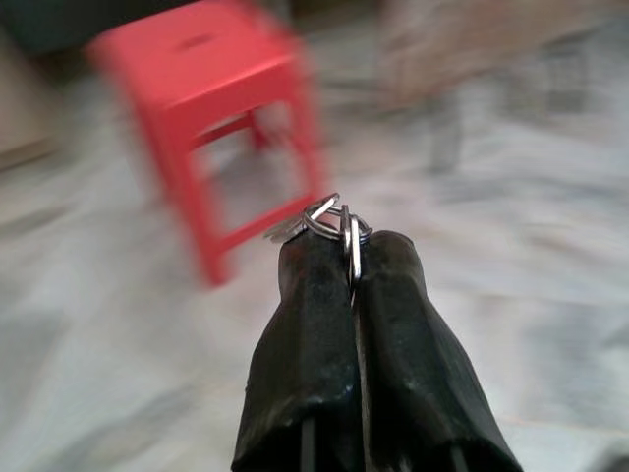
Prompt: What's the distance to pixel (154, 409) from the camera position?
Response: 72.8 centimetres

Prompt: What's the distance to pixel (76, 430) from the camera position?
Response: 72.2 centimetres

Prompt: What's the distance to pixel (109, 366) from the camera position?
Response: 76.2 centimetres

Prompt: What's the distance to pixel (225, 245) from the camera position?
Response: 76.9 centimetres

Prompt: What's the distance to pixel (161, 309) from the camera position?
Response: 81.5 centimetres

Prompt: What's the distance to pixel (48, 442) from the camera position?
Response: 71.8 centimetres

